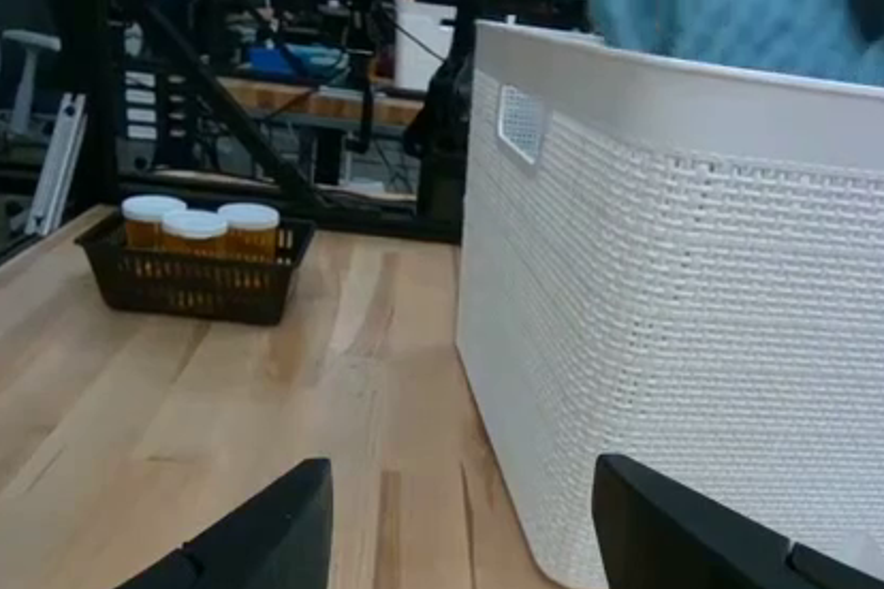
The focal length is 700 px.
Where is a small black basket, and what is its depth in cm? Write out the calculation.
Position in the image: (152, 282)
Edges: (89, 266), (290, 273)
Span in pixels = √((290 − 89)² + (273 − 266)²) = 201 px
True span ≈ 13.9 cm
Depth = focal length × true span / span in pixels = 700 × 13.9 / 201 = 48.4 cm
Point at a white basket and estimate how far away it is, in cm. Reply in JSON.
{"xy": [780, 276], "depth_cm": 20.8}
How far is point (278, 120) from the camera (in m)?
1.644
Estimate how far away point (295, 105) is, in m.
1.624
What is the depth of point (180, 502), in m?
0.338
